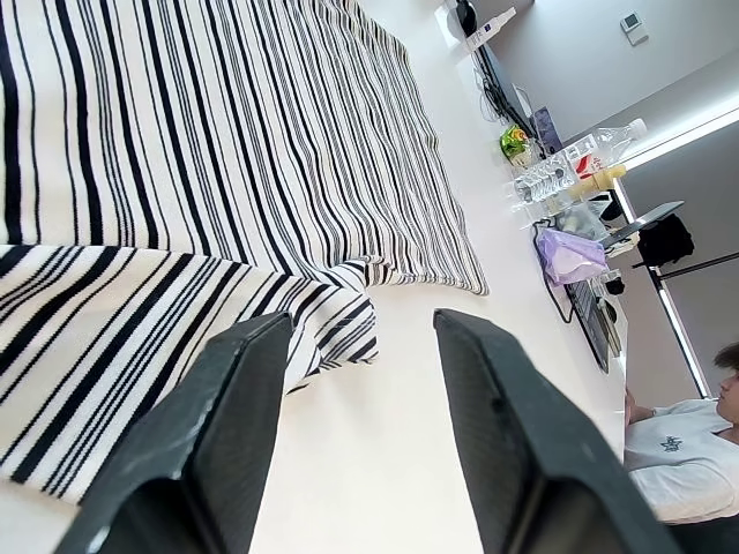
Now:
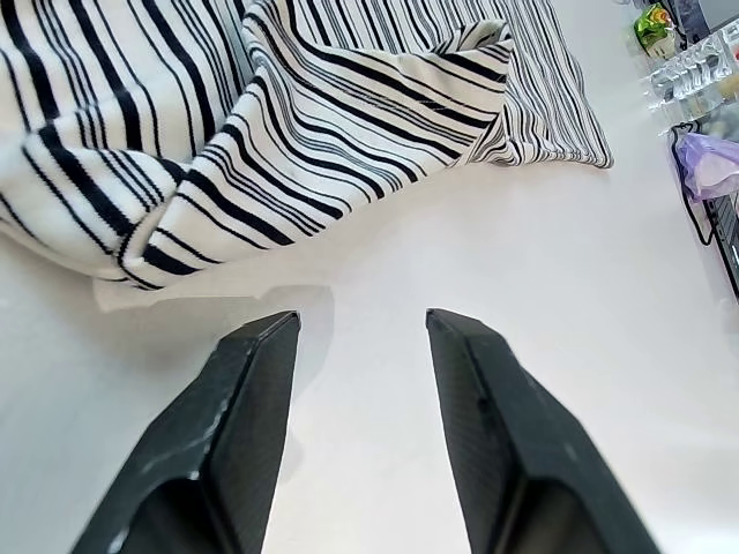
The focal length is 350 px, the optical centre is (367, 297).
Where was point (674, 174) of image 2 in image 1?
[536, 264]
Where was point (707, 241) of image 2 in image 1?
[568, 320]
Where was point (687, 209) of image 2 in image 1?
[549, 293]
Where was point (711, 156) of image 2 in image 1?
[563, 250]
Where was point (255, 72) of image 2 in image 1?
moved
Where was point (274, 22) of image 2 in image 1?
moved
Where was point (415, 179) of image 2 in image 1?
moved
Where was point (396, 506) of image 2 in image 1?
out of view
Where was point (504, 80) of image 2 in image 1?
moved
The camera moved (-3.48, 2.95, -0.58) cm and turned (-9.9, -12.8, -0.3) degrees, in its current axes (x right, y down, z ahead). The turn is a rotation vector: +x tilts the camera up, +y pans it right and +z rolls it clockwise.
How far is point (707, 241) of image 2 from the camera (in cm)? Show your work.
Same point in image 1: (568, 320)
Lens distortion: small
Without the rotation = (568, 320) rotated by (9.9, 12.8, 0.3) degrees = (691, 259)
Shift in y = 259 − 241 = 18 px
Pixels from centre = 259 − 297 = -38 px
Depth = (focal length × move down − pixels from centre × move ahead) / shift = (350 × 2.95 − (-38) × (-0.58)) / 18 = (1032.5 − 22.04) / 18 = 1010.46 / 18 = 56.1 cm
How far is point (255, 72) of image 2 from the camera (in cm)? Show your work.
Same point in image 1: it moved, so can't triangulate
Depth by eye ≈ 11.4 cm
